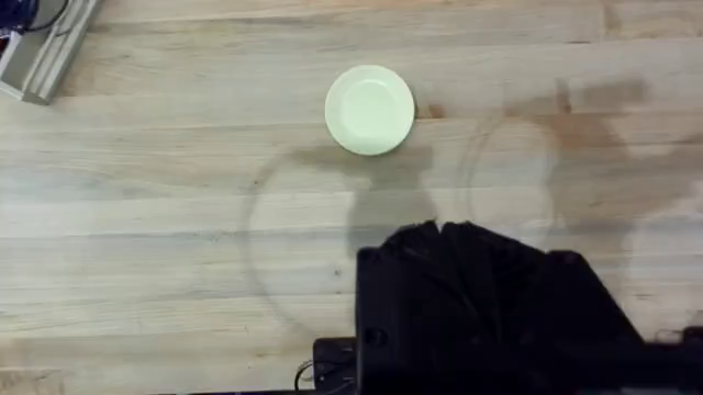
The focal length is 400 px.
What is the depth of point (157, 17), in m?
0.519
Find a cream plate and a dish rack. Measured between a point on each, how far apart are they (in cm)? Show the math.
Cream plate: pixel (369, 104), depth ≈ 51.9 cm
Dish rack: pixel (40, 53), depth ≈ 50.2 cm
Gap in the image plane ≈ 42.0 cm
Depth gap = 51.9 − 50.2 = 1.7 cm
Total distance = √(gap in the image plane² + depth gap²) = √(42.0² + 1.7²) = 42.0 cm
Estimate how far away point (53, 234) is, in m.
0.539
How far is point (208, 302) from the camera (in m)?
0.541
